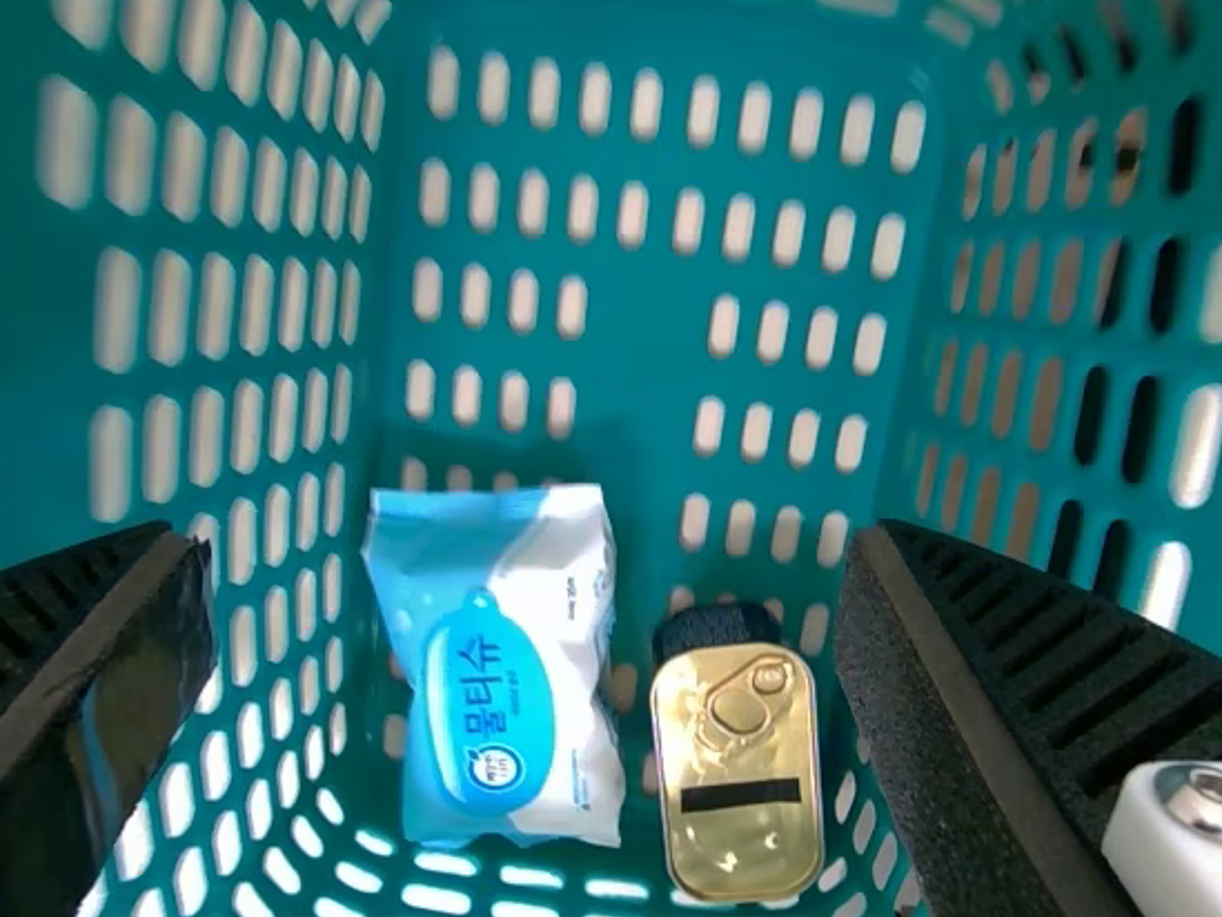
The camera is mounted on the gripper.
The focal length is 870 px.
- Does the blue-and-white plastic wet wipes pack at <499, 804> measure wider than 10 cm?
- Nope.
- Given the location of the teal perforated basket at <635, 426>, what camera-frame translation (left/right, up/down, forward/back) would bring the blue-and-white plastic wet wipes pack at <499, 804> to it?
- Right: 4.9 cm, then up: 13.4 cm, then forward: 2.4 cm.
